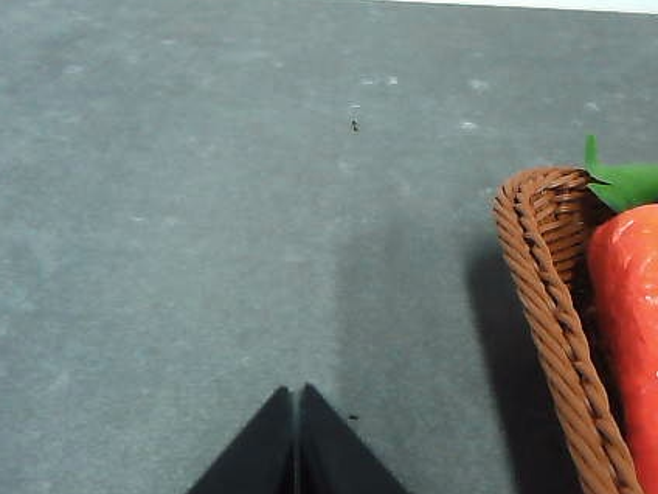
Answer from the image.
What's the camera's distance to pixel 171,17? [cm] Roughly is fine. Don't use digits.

sixty-six centimetres

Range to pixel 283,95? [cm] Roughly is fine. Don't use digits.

fifty-two centimetres

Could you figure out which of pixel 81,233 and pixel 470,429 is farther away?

pixel 81,233

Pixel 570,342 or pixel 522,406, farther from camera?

pixel 522,406

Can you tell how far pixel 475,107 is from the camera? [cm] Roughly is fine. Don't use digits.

fifty-two centimetres

